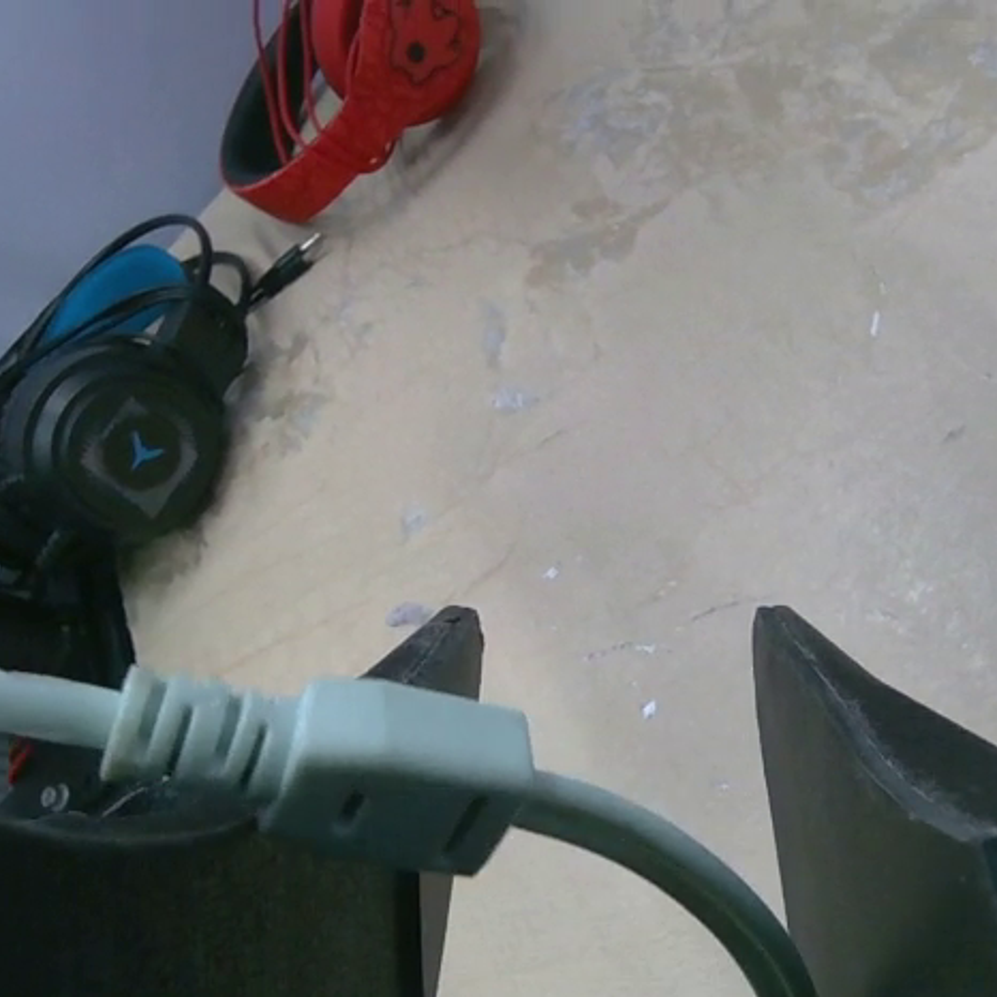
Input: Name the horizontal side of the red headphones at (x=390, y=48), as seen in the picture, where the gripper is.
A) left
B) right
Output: B)
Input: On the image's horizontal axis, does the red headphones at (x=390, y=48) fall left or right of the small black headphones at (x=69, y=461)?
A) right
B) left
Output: A)
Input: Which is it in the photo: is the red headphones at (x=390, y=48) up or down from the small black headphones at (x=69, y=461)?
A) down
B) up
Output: B)
